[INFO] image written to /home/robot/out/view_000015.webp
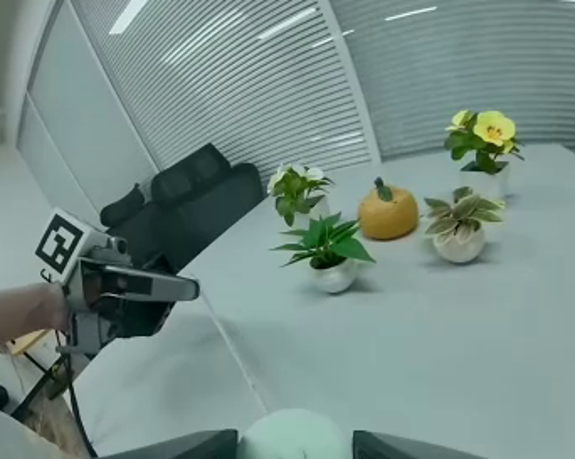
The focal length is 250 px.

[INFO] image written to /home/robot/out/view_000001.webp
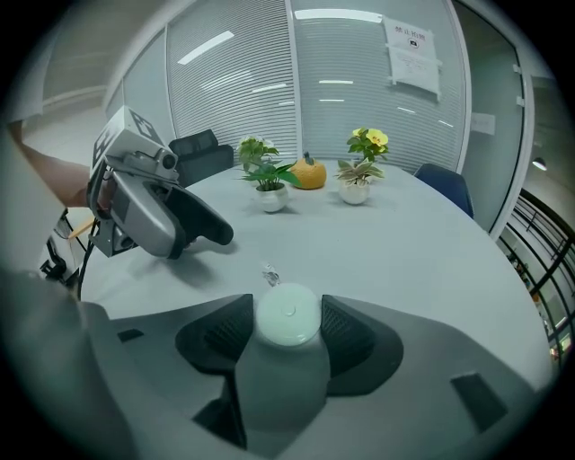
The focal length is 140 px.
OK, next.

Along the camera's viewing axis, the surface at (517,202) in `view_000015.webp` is 14 inches out.
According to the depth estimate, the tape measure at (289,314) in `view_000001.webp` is 4 inches from the camera.
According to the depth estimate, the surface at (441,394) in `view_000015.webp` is 6 inches from the camera.
